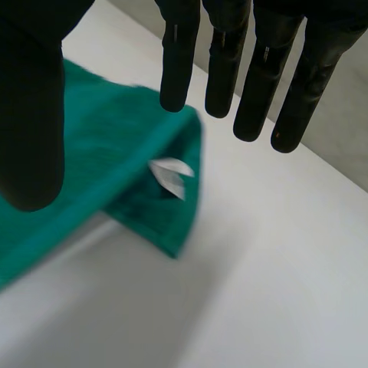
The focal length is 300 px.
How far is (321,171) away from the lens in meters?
0.550

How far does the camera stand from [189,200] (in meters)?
0.259

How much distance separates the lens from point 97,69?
39.8 centimetres

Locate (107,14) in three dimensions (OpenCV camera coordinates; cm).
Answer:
(-16.5, -36.7, 64.3)

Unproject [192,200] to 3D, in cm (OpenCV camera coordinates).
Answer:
(0.7, 1.4, 26.1)

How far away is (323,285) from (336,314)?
28 millimetres

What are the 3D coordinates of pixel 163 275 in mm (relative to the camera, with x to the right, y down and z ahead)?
(-14, 62, 206)

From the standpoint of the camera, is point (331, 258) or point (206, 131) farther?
point (206, 131)

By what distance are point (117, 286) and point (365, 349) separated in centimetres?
21.3

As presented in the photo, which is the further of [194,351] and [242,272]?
[242,272]

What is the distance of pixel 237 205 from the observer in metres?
0.316

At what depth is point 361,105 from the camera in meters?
0.559

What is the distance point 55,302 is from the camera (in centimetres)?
15.9

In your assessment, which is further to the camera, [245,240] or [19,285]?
[245,240]

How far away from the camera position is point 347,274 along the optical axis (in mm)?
321

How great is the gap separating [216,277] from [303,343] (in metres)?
0.078

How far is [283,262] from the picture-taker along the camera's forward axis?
28.2 cm

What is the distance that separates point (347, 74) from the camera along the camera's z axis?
0.555 meters

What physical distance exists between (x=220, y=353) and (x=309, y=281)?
134mm

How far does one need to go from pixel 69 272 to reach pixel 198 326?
87 mm

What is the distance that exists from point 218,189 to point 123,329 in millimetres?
185

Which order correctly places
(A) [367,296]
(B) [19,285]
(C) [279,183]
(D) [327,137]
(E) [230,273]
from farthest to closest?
(D) [327,137], (C) [279,183], (A) [367,296], (E) [230,273], (B) [19,285]

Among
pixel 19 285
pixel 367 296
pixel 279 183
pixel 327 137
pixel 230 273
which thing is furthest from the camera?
pixel 327 137
